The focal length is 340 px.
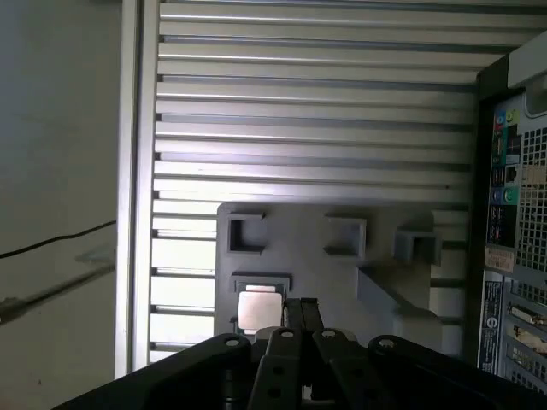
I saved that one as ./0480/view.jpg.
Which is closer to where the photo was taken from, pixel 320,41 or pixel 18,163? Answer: pixel 320,41
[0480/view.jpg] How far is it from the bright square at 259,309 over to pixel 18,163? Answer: 127 cm
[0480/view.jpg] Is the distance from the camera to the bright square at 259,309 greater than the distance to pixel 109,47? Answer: no
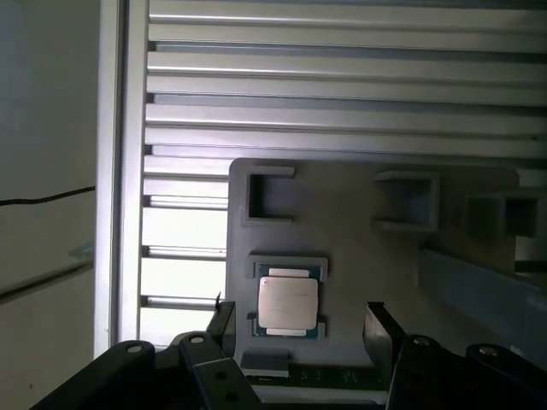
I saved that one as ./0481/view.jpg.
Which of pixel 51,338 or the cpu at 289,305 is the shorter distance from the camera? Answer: the cpu at 289,305
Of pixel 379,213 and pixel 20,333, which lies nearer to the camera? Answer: pixel 379,213
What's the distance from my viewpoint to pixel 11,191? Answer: 111 cm
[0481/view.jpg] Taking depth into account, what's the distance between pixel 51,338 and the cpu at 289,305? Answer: 123 cm
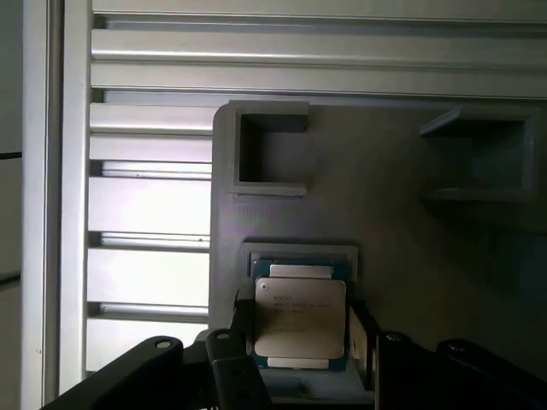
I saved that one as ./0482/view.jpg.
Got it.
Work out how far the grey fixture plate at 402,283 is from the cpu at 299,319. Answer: 6 cm
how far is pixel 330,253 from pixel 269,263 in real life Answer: 3 cm
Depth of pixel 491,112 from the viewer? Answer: 14 cm
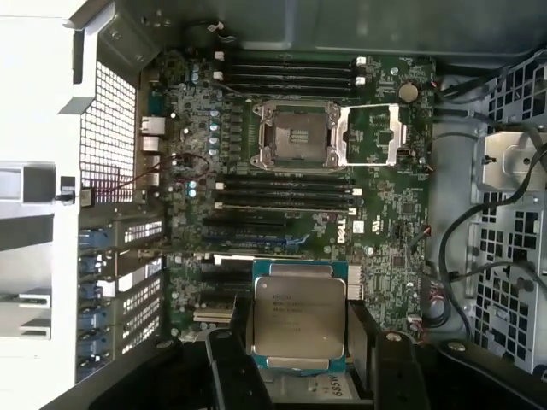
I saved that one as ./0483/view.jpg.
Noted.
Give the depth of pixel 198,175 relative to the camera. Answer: 36 cm
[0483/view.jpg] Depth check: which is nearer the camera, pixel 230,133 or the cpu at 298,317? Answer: the cpu at 298,317
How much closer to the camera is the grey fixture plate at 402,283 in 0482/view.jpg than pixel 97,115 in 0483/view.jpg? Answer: 8 cm
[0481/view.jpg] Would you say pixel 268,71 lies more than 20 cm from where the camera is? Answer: yes
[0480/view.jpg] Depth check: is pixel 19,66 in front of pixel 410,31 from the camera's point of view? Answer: no
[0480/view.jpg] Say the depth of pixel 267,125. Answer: 34 cm
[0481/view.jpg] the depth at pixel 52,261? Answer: 112 cm
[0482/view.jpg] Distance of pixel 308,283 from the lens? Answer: 16 cm
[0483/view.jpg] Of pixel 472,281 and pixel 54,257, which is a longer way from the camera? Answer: pixel 472,281
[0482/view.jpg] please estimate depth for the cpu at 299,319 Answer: 16 cm
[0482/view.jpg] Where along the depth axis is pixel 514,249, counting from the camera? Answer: 15 cm
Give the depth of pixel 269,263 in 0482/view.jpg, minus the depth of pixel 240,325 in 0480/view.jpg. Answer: -17 cm
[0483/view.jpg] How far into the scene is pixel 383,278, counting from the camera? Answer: 37 cm
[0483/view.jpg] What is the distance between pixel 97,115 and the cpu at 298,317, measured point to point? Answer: 22 cm
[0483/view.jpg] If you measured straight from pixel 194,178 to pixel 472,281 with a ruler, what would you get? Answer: 33 cm
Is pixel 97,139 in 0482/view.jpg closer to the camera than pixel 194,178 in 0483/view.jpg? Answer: yes
